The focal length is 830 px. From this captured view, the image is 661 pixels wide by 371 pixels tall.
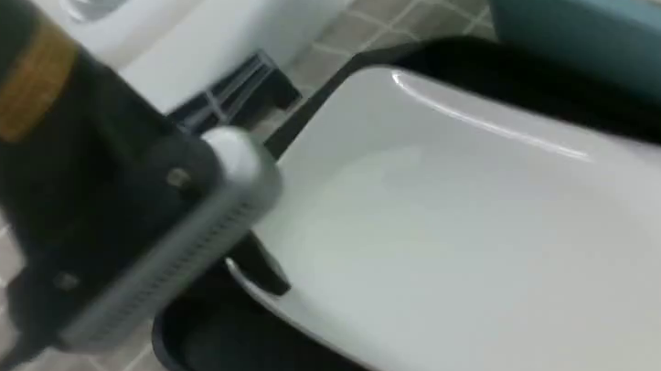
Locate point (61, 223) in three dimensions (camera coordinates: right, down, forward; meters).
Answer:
(-0.094, 0.013, 0.285)

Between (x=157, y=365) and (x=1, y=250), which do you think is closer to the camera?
(x=157, y=365)

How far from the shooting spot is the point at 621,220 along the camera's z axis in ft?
1.566

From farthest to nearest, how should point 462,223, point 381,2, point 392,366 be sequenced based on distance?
point 381,2
point 462,223
point 392,366

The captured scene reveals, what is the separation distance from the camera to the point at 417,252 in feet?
1.564

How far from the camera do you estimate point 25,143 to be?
0.902ft

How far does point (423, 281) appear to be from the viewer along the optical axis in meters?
0.465

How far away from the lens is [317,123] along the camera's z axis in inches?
20.42

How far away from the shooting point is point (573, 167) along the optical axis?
1.646 feet

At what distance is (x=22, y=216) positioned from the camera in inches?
11.31

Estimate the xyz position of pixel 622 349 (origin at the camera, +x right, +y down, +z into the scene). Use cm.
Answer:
(14.6, 8.3, 43.0)

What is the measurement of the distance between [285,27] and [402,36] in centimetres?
9.1

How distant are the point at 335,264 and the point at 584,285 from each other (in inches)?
5.24

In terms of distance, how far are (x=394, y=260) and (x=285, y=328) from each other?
7.3 cm

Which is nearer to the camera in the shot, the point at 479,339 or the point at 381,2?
the point at 479,339

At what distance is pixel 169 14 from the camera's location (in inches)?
16.95

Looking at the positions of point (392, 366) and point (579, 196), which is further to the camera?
point (579, 196)

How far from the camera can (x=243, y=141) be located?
0.259 m

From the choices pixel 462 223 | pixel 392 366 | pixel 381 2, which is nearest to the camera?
pixel 392 366

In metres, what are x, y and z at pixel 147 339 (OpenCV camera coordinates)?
(-0.105, 0.089, 0.466)

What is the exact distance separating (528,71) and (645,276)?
163mm

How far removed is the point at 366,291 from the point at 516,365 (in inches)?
3.47

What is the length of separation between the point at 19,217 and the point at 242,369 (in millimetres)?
195
